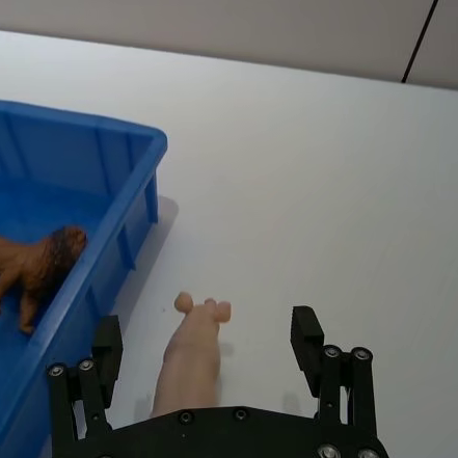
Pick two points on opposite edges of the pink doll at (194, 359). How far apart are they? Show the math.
Physical span ≈ 2.8 cm
Edge pixels: (164, 353), (220, 365)
Span in the image = √((220 - 164)² + (365 - 353)²) = 57 px
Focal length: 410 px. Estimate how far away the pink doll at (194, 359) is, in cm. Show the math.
Depth = focal length · physical span / span in the image = 410 · 2.8 / 57 = 20.1 cm
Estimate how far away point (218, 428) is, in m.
0.107
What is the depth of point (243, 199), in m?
0.343
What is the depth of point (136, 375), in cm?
24.3
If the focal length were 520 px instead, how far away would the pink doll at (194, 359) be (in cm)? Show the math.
Depth = focal length · physical span / span in the image = 520 · 2.8 / 57 = 25.5 cm
